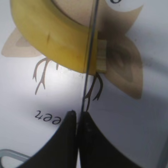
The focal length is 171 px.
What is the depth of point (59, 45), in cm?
12.9
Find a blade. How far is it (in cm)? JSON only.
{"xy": [88, 70], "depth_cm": 13.9}
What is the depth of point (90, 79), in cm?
15.8
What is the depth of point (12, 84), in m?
0.16
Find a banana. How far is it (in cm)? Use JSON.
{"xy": [56, 38], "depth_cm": 12.7}
